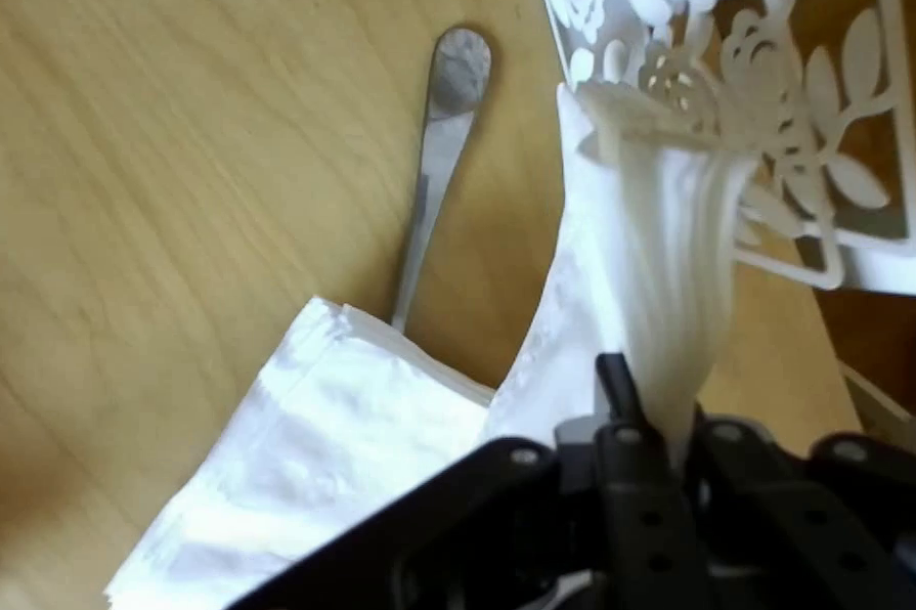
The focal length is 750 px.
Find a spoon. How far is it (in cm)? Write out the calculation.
Position in the image: (447, 92)
Edges: (410, 322), (469, 27)
Size in pixels = √((469 − 410)² + (322 − 27)²) = 301 px
Physical size ≈ 12.4 cm
Distance from the camera = focal length × physical size / size in pixels = 750 × 12.4 / 301 = 30.9 cm
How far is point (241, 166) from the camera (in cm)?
29.4
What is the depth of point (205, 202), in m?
0.29
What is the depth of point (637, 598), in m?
0.08
